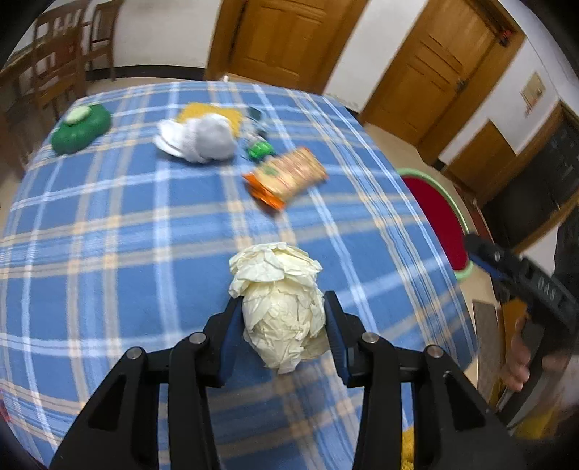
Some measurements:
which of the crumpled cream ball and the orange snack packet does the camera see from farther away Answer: the orange snack packet
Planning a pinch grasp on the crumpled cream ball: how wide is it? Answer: 0.039 m
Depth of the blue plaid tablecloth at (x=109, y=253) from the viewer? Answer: 0.136 m
